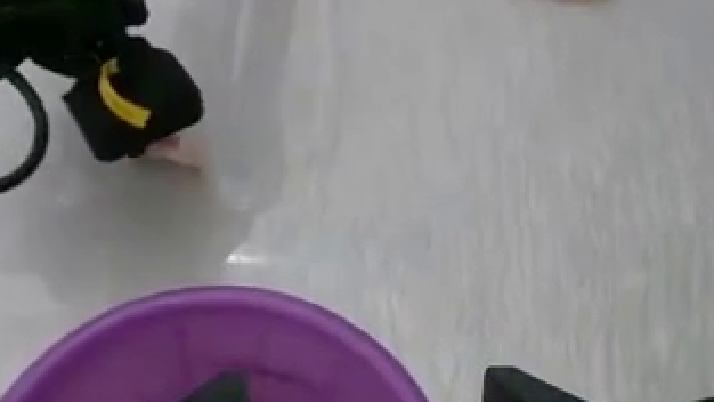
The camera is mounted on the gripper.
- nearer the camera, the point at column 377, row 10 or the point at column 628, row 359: the point at column 628, row 359
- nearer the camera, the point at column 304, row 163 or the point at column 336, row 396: the point at column 336, row 396
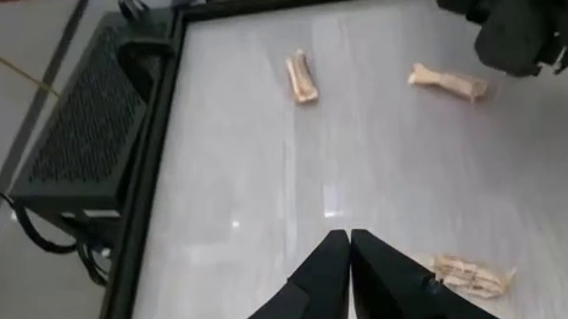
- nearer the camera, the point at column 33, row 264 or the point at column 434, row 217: the point at column 434, row 217
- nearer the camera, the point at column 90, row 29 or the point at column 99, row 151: the point at column 99, row 151
